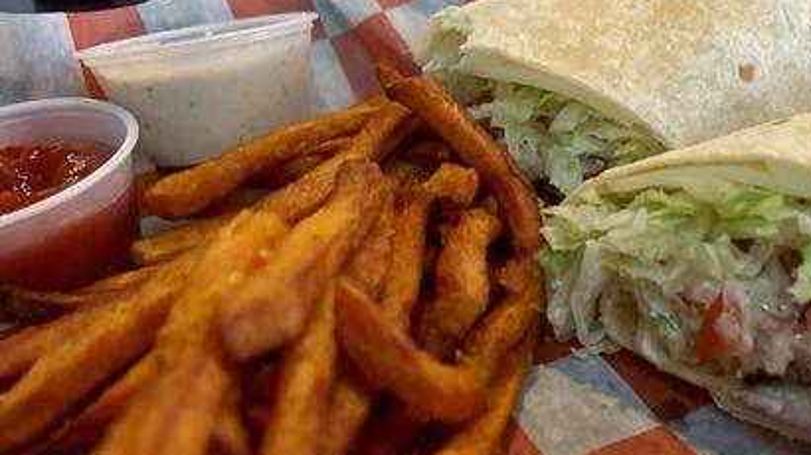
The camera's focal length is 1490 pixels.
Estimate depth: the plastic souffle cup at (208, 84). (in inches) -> Approx. 14.7 inches
